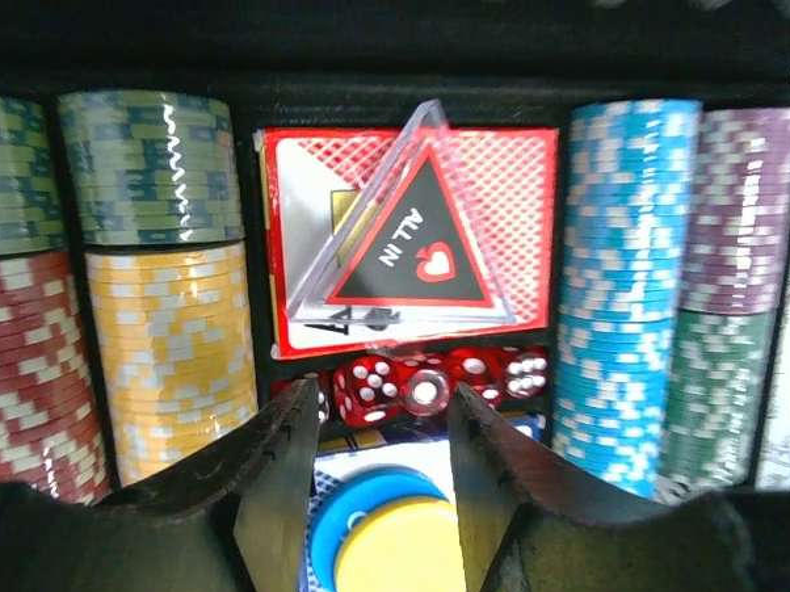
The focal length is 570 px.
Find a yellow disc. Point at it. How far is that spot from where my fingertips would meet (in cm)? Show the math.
Where the fingertips would meet: at (380, 392), depth ≈ 14.9 cm
Yellow disc: at (175, 259), depth ≈ 13.4 cm
Forward = object depth − fingertip depth = 13.4 − 14.9 = -1.5 cm
Right of the fingertips ≈ -4.8 cm
Down from the fingertips ≈ -3.3 cm
Total distance = √(forward² + right² + down²) = √((-1.5)² + (-4.8)² + (-3.3)²) = 6.0 cm
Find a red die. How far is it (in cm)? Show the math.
Location: (364, 381)
Edge pixels: (362, 357), (370, 424)
Size in pixels = √((370 − 362)² + (424 − 357)²) = 67 px
Actual size ≈ 2.2 cm
Depth = focal length × actual size ÷ size in pixels = 570 × 2.2 ÷ 67 = 18.7 cm
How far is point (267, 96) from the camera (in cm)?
14.2
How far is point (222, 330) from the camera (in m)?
0.144
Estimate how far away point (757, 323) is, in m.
0.196
